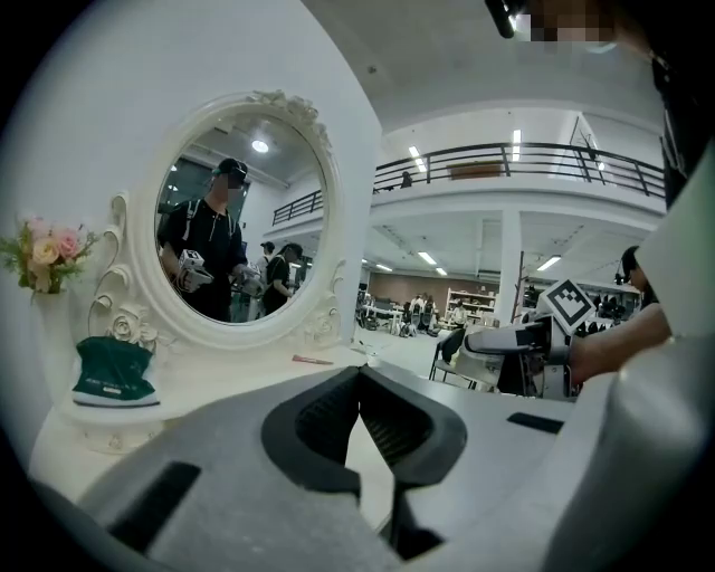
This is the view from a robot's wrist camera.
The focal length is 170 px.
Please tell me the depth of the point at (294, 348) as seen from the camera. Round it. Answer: The distance between the lens and the point at (294, 348) is 46 cm.
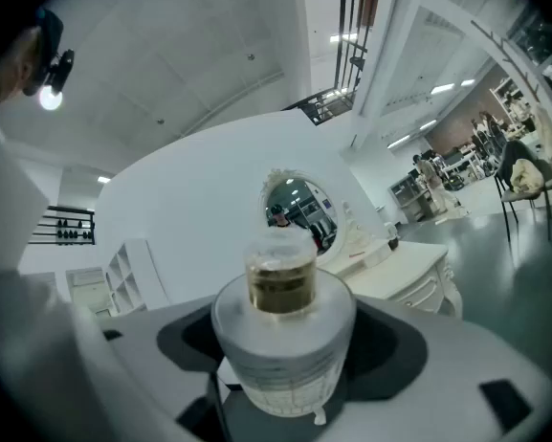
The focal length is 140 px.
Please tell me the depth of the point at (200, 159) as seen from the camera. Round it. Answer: The distance between the lens and the point at (200, 159) is 119 cm.
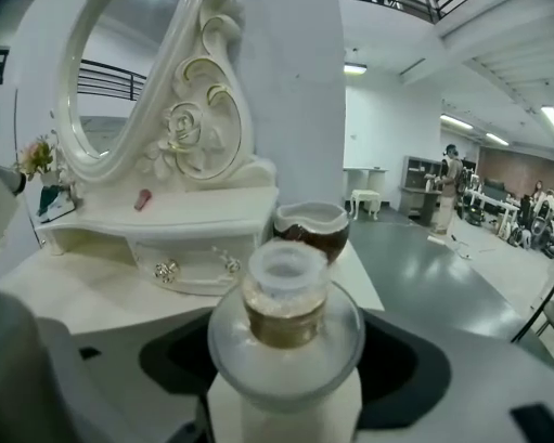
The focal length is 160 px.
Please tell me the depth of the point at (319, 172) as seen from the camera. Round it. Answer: The distance between the lens and the point at (319, 172) is 26 cm.
